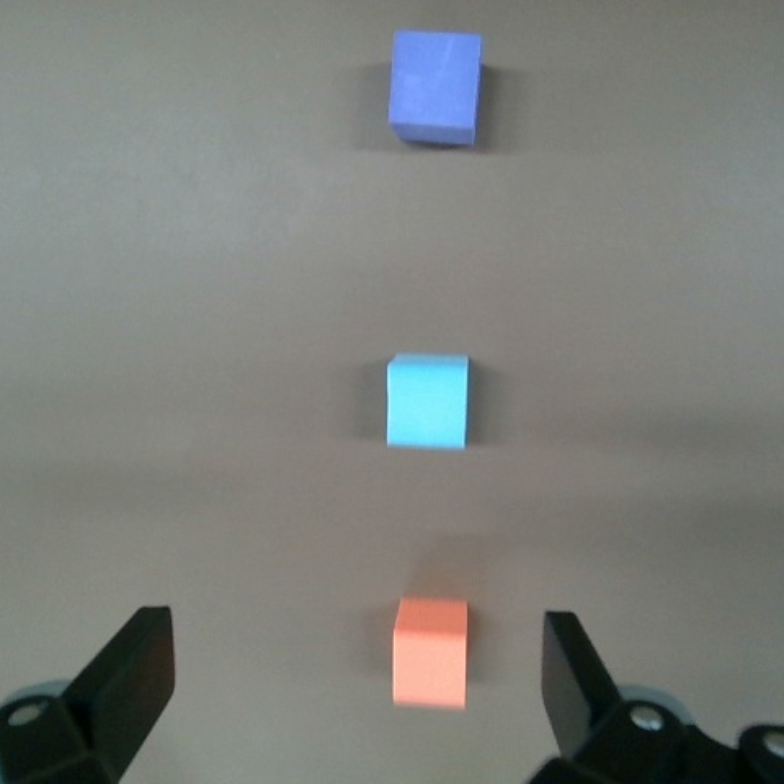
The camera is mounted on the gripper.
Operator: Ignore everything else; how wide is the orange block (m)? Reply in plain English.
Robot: Around 0.061 m across.
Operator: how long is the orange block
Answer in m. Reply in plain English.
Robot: 0.087 m or so.
